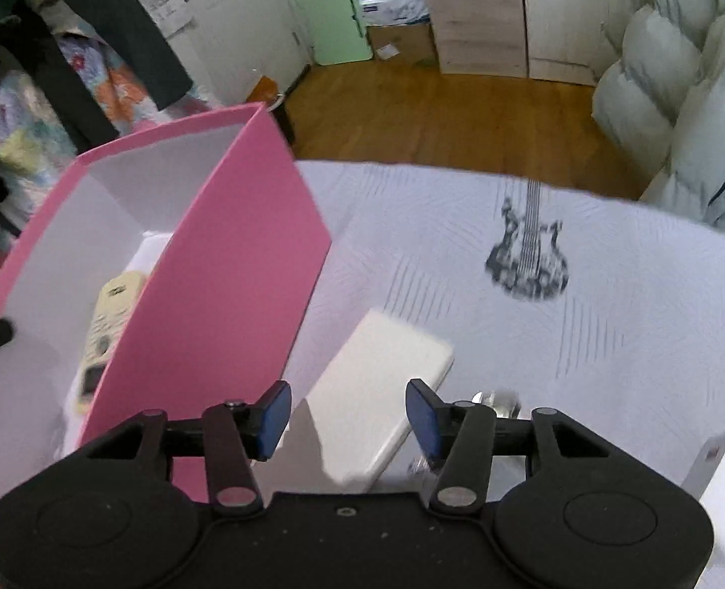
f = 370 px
Does the gap between the lens and the white slab at [376, 403] exceed 9.8 centimetres? (yes/no)

Yes.

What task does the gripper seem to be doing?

The gripper seems to be reaching towards a white slab on the table, perhaps to pick it up.

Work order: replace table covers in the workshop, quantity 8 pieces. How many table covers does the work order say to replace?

The work order says to replace 8 table covers.

what is distance between the white slab at [376, 403] and point [133, 136]

Approximately 23.0 centimetres.

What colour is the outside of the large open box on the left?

Pink

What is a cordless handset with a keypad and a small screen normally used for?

It is normally used for making and answering phone calls.

